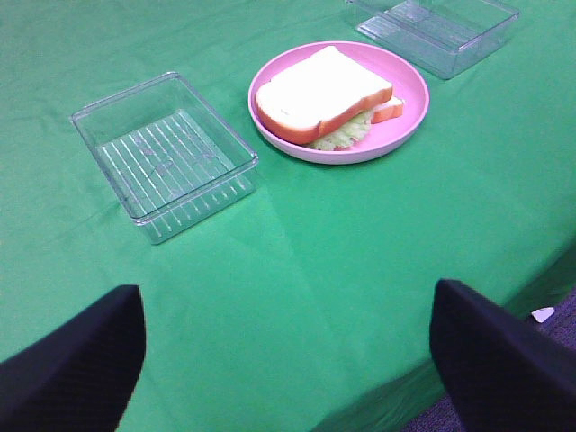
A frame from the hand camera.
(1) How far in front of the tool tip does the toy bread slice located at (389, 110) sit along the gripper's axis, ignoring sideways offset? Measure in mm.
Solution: 417
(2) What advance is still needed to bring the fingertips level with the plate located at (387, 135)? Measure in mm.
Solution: 398
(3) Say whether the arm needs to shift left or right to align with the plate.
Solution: right
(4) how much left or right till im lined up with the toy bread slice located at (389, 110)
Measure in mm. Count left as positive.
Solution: -126
